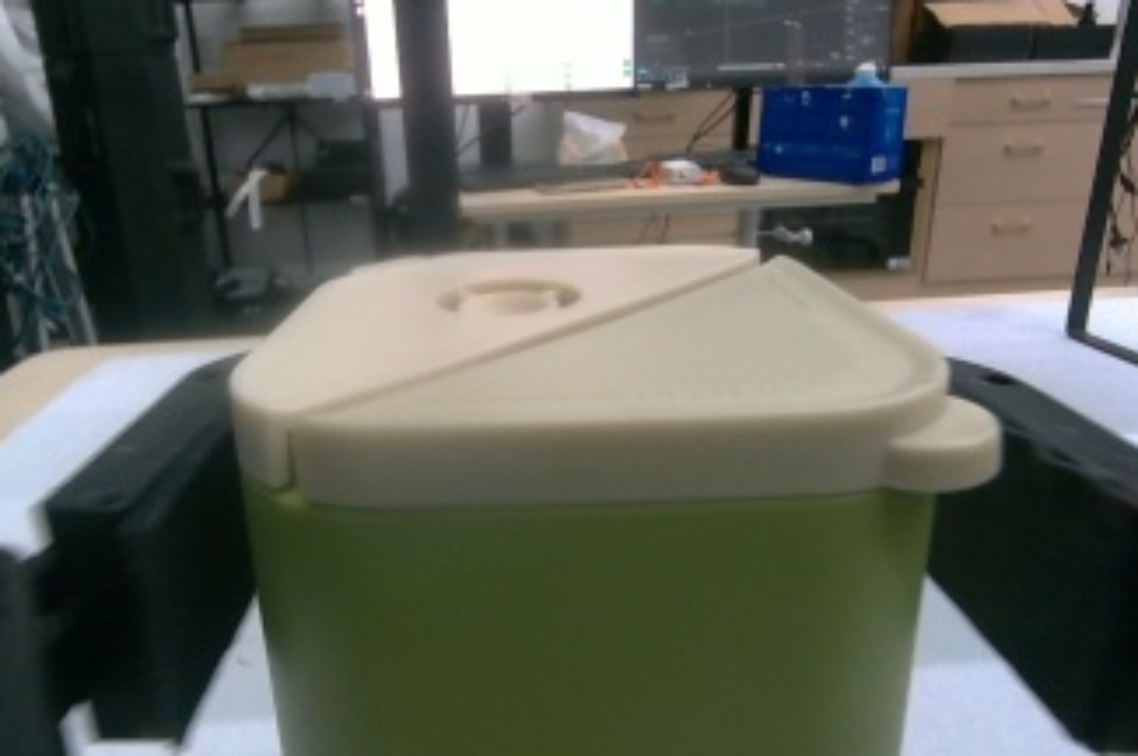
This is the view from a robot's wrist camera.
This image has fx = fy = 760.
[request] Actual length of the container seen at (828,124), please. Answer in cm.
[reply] ~24 centimetres.
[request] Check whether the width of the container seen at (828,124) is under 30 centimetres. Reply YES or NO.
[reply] YES.
